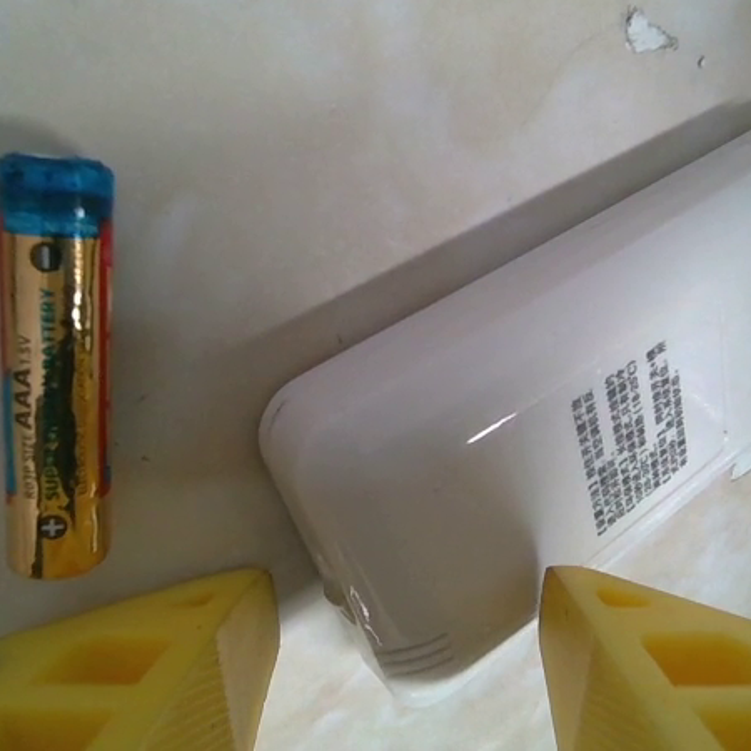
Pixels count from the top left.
Prompt: From the camera's view, does putting your hand on the right side of the gold AAA battery @ (52, 367) and pushing move the gold AAA battery @ (52, 367) toward the worktop @ (378, 117)?
Response: No.

Prompt: If the gold AAA battery @ (52, 367) is dragged toward the worktop @ (378, 117), which side of the gold AAA battery @ (52, 367) trails, right or left?
Response: Left.

